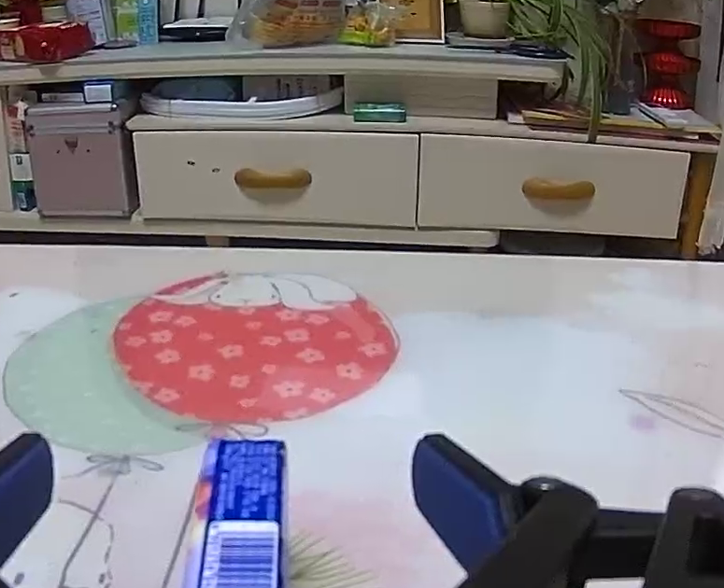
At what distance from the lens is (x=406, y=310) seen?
1.160ft

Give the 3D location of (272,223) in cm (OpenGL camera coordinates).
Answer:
(-16.1, 12.7, -124.4)

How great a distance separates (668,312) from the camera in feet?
1.172

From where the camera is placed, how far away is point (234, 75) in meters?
1.149

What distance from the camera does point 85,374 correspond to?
11.53 inches

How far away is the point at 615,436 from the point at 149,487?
18.3 centimetres

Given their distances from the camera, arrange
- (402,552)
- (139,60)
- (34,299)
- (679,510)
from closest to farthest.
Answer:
(679,510)
(402,552)
(34,299)
(139,60)

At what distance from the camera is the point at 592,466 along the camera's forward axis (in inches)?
9.92

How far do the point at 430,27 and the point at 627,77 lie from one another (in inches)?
16.37

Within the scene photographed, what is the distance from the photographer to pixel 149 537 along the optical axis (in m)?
0.213

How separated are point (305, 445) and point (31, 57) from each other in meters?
1.130

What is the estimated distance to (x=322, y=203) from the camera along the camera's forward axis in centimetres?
122.2

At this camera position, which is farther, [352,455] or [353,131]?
[353,131]

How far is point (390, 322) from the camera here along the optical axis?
1.126 ft

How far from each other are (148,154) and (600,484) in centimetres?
110.2

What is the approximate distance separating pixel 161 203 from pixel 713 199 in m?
1.036

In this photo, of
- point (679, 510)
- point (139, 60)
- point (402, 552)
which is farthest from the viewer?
point (139, 60)

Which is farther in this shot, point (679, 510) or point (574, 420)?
point (574, 420)

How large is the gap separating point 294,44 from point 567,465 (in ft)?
3.520

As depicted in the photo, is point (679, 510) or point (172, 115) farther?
point (172, 115)

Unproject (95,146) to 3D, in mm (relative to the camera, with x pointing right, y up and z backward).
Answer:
(-477, 271, -1176)

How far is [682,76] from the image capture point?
129.4 centimetres

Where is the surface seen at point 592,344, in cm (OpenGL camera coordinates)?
(11.4, -2.5, -32.7)
